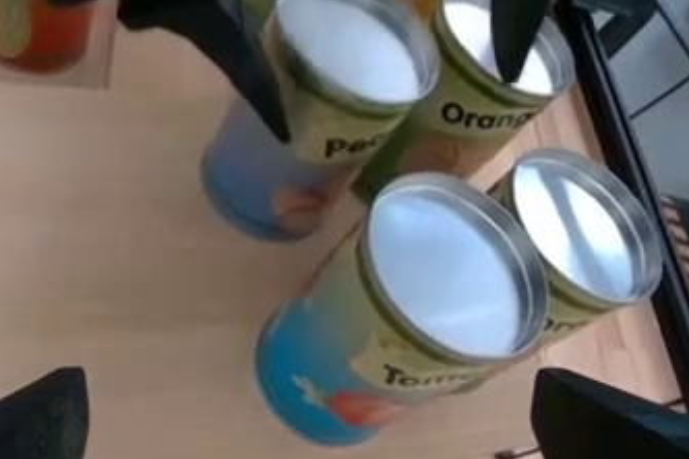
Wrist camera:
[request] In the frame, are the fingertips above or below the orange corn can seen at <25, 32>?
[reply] below
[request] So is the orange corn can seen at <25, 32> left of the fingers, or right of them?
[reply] left
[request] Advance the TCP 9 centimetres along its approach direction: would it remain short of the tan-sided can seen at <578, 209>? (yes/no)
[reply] yes
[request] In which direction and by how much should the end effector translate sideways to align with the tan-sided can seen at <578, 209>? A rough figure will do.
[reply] 11 centimetres right
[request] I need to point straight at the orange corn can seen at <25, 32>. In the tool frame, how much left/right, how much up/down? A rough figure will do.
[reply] 13 centimetres left and 5 centimetres up
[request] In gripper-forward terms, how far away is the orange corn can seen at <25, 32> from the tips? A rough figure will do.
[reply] 28 centimetres
